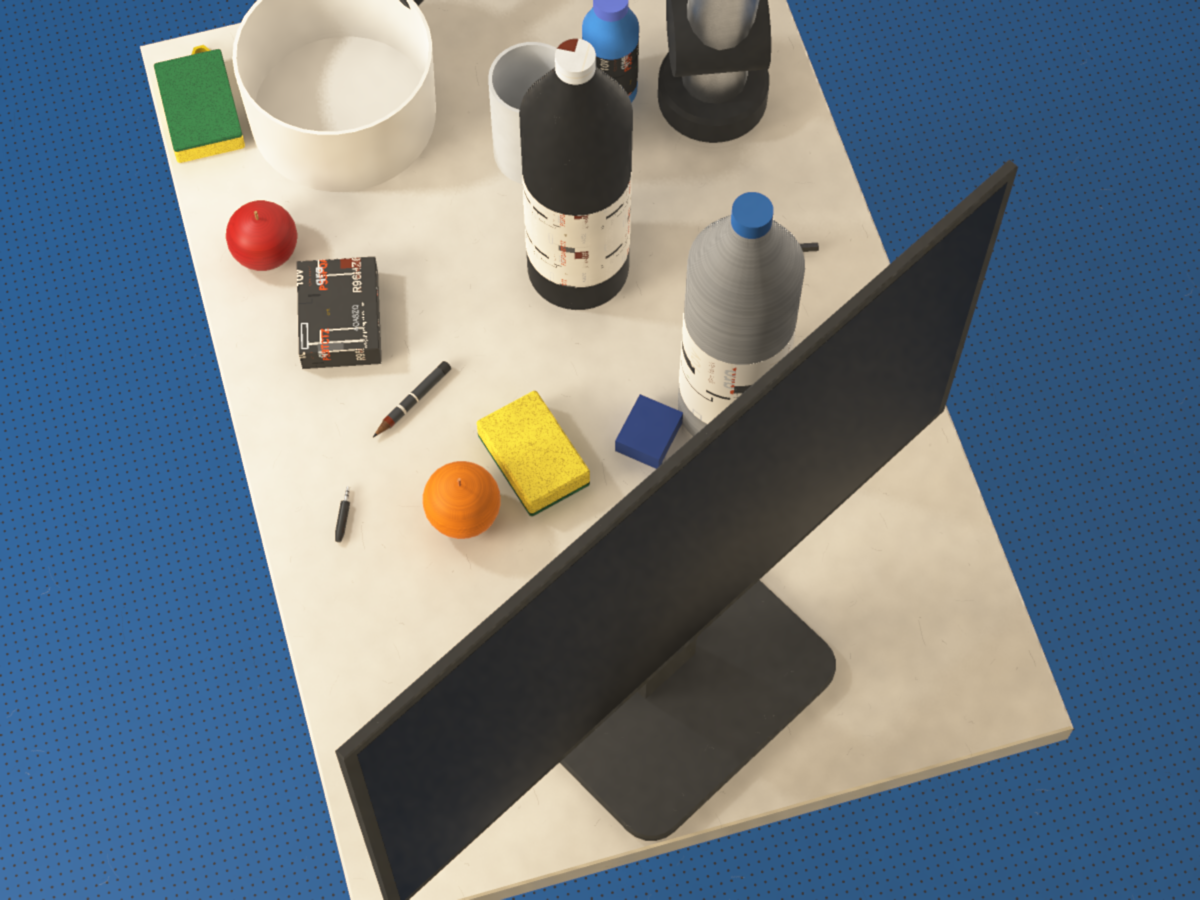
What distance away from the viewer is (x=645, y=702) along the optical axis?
1.821 m

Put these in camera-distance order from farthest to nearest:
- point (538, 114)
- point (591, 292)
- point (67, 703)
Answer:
point (67, 703)
point (591, 292)
point (538, 114)

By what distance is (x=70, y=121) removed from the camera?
2.896 m

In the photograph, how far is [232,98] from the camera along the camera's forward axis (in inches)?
80.52

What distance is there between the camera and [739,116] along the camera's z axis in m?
2.027

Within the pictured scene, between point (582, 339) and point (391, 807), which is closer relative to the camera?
point (391, 807)

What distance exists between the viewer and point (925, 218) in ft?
9.310

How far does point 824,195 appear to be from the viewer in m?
2.032

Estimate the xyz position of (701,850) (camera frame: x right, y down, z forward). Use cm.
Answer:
(10.9, 43.1, 249.9)

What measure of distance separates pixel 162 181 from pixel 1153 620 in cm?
129.6

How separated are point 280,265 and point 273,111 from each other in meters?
0.167

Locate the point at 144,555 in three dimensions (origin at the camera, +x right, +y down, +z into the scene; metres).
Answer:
(-0.518, 0.120, 2.645)

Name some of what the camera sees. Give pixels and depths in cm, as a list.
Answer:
- monitor (674, 588): 161.6 cm
- sponge (199, 105): 204.2 cm

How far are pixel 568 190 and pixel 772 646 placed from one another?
1.292 feet

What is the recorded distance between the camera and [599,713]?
1705 millimetres

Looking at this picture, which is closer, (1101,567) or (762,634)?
(762,634)

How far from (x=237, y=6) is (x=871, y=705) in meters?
1.533

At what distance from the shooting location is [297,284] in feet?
6.433
